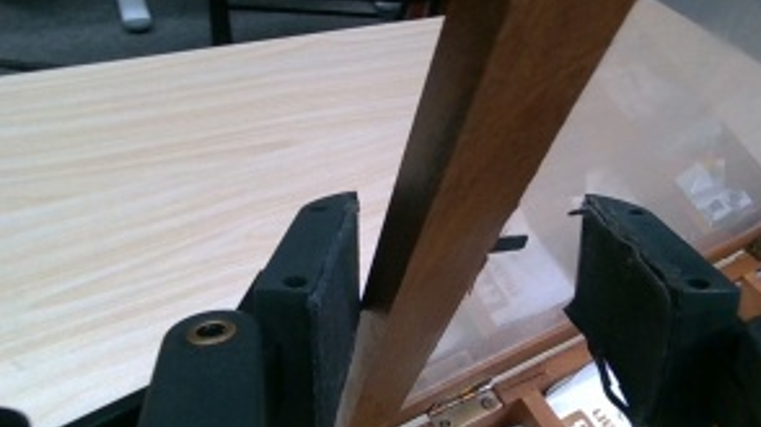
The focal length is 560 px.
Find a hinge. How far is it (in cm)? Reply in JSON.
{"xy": [454, 412], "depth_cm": 17.8}
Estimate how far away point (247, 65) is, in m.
0.380
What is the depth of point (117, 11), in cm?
143.3
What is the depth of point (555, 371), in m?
0.193
